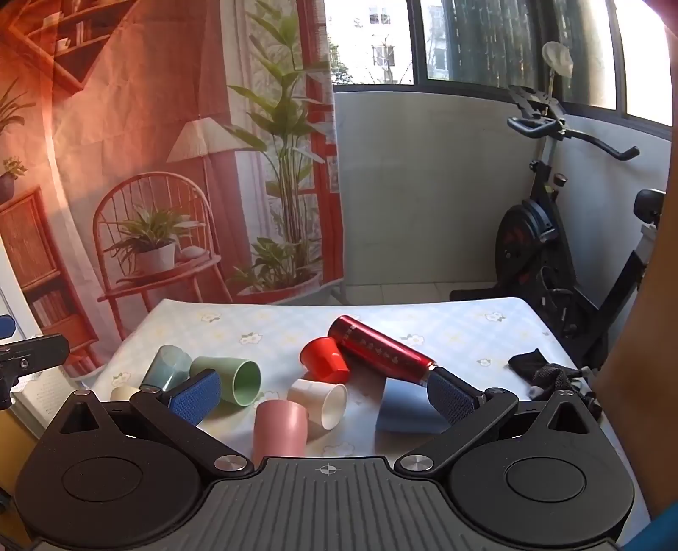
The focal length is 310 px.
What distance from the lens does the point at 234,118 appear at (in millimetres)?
860

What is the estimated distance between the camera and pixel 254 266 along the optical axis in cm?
114.5

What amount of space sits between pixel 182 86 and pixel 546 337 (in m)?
1.147

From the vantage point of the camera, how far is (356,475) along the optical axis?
5.4cm

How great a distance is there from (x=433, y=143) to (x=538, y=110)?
0.528m

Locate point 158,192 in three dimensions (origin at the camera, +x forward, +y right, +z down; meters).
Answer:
(0.846, -0.515, -0.323)

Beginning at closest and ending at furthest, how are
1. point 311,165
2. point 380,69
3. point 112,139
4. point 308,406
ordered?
point 308,406, point 112,139, point 311,165, point 380,69

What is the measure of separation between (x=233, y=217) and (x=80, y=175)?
1.796ft

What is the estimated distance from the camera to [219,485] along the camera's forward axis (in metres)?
0.050

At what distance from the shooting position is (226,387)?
1.409 ft

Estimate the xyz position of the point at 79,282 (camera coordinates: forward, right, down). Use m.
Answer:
(0.804, -0.803, -0.047)

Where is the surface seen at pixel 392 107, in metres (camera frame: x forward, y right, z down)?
(1.192, 0.292, -0.828)

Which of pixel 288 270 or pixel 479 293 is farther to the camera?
pixel 479 293

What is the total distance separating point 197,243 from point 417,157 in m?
1.012

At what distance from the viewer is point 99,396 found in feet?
1.526

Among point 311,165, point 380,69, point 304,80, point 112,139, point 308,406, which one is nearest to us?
point 308,406

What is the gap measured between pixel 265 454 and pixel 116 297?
2.875 feet

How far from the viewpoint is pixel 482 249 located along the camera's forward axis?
58.86 inches

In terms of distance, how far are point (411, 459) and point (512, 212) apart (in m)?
1.458

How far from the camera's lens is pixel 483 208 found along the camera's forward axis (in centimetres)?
138.8

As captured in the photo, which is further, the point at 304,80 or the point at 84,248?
the point at 304,80

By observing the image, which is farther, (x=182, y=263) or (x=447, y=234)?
(x=447, y=234)

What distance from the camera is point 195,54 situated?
2.261 ft
